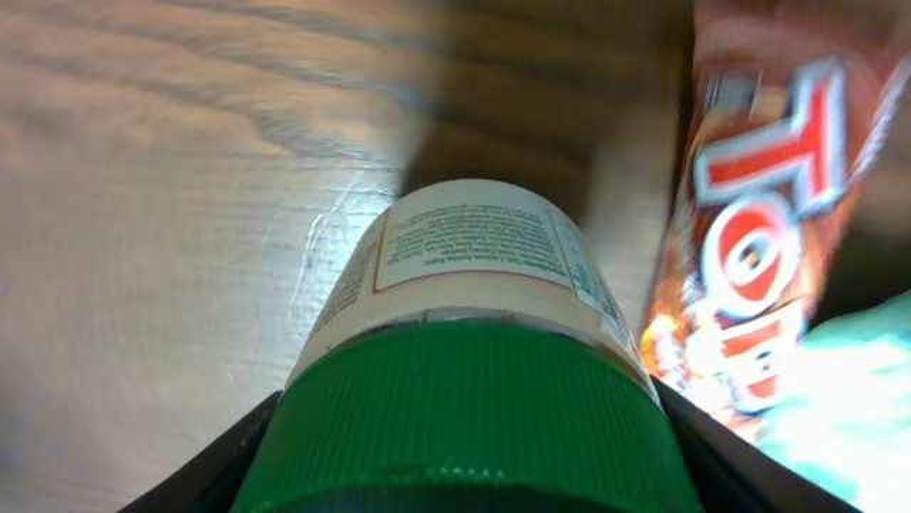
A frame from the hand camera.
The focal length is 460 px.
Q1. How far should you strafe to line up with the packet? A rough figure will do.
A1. That's 77 mm to the right.

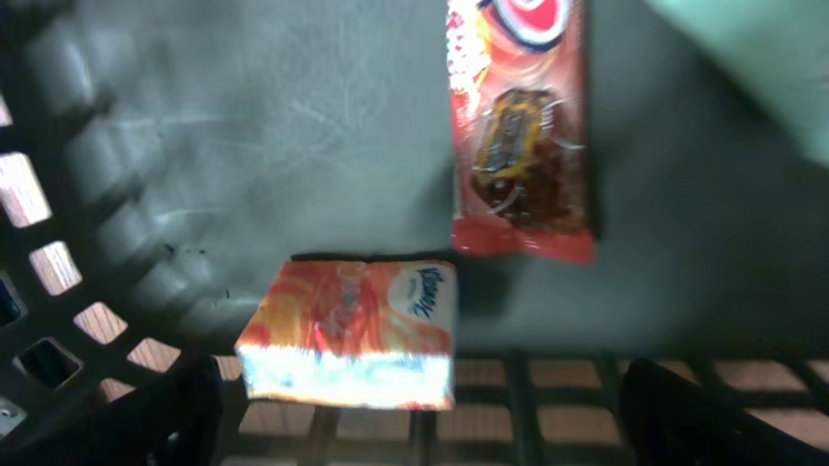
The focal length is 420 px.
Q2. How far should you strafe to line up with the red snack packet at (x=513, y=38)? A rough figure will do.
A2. That's 30 mm to the right.

